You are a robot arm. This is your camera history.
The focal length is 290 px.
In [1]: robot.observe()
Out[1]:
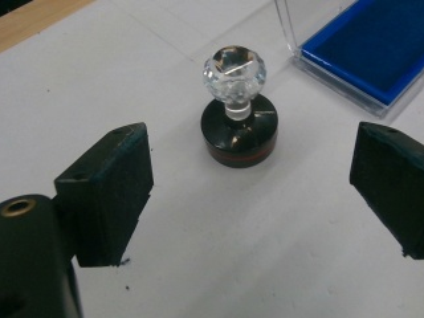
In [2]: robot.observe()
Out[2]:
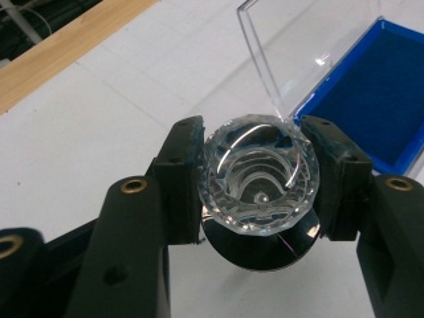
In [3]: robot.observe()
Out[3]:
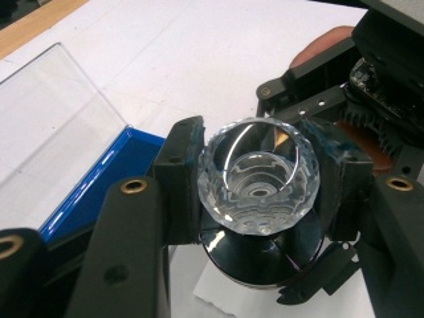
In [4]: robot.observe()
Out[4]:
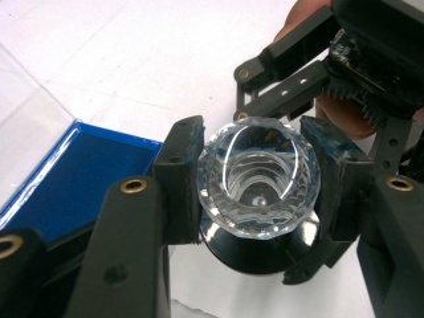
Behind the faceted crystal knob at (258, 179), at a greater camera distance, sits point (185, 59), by 23.8 centimeters.
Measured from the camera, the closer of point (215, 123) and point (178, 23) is point (215, 123).
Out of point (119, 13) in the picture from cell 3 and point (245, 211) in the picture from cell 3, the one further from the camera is point (119, 13) in the picture from cell 3.
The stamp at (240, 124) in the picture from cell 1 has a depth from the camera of 18.6 centimeters.
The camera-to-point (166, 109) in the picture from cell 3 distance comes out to 30.2 centimeters.
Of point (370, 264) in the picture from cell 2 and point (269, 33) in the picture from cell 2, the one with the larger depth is point (269, 33) in the picture from cell 2.
